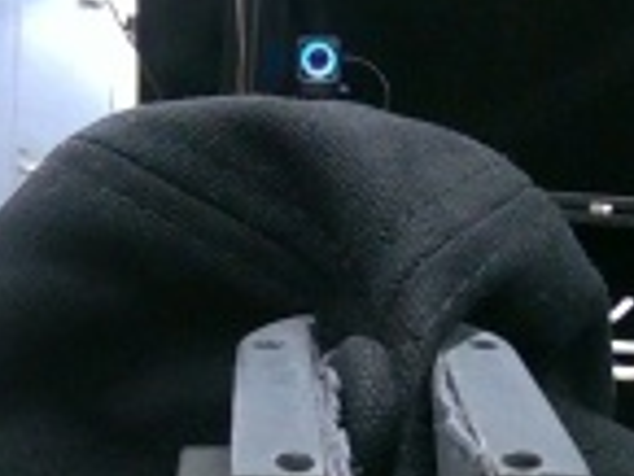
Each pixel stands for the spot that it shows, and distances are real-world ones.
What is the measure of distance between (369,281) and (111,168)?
1.66 inches

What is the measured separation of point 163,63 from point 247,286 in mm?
1515

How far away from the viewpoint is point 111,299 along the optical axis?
5.56 inches

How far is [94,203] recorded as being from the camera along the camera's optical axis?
0.449 ft

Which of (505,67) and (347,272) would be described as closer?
(347,272)

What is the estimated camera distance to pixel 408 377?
11.1 cm

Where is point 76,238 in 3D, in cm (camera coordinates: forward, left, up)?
(13.9, 3.5, 0.0)

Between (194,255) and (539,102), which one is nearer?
(194,255)

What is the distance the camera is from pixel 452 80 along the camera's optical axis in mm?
1460

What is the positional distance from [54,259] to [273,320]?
3.4cm

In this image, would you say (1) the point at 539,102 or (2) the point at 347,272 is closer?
(2) the point at 347,272

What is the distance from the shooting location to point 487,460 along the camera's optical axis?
0.081 m

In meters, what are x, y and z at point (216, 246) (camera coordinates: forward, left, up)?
(0.137, 0.015, -0.001)

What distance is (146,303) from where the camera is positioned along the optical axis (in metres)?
0.142

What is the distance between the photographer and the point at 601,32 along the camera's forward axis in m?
1.319

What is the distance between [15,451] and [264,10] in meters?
1.465

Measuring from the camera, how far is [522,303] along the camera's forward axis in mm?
147

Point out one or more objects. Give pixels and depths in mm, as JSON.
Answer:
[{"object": "cap", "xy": [41, 456], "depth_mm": 139}]
